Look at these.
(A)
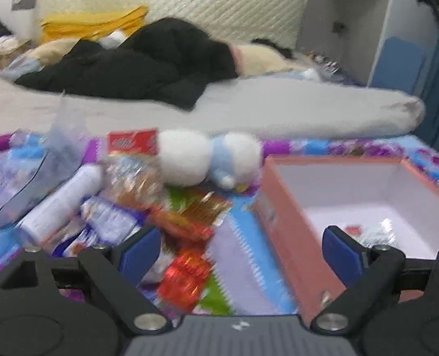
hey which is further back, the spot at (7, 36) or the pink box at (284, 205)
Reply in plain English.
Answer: The spot at (7, 36) is the more distant one.
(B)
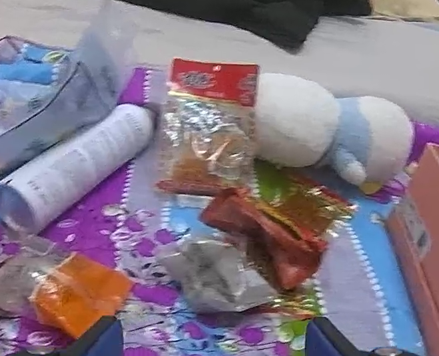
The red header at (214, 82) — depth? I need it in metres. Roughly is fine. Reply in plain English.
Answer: The depth is 0.56 m.
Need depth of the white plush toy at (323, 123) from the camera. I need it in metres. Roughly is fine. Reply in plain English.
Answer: About 0.55 m from the camera.
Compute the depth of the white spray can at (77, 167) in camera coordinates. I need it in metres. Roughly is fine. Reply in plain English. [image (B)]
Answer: Its depth is about 0.46 m.
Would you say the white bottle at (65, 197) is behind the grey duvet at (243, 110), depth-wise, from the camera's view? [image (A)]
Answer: no
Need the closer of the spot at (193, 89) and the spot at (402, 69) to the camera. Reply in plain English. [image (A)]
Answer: The spot at (193, 89).
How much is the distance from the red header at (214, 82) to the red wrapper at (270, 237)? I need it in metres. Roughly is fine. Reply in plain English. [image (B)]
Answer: Somewhere around 0.20 m.
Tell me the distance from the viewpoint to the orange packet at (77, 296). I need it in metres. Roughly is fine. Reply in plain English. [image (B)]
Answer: Somewhere near 0.36 m.
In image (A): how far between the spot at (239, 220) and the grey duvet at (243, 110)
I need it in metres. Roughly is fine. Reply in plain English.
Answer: The distance is about 0.41 m.
